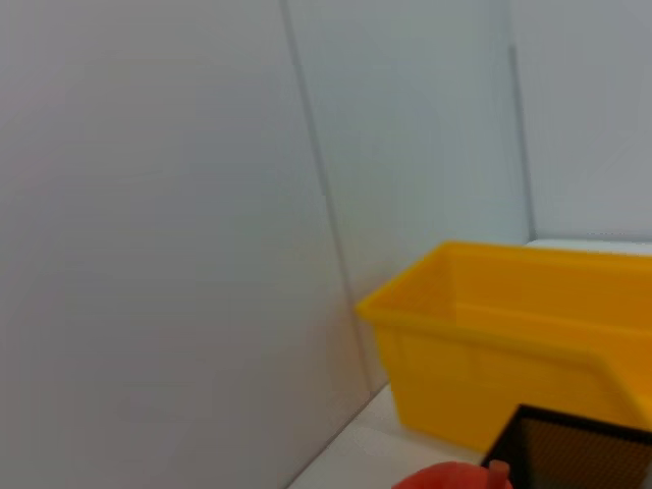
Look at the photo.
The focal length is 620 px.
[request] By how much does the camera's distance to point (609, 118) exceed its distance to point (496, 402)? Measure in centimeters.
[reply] 31.6 centimeters.
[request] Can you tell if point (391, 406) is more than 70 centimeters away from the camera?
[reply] Nope.
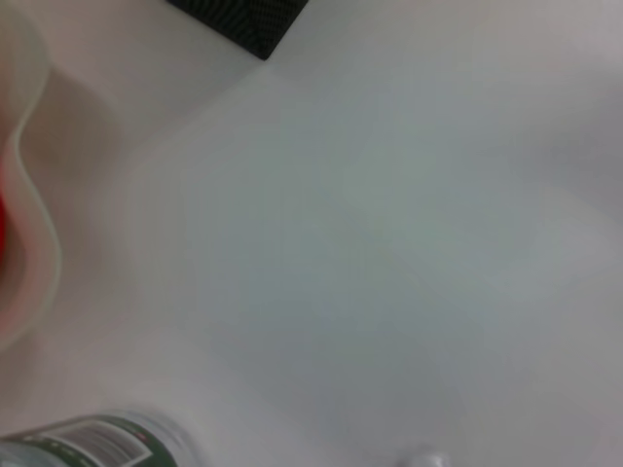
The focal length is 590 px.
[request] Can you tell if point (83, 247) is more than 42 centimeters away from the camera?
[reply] Nope.
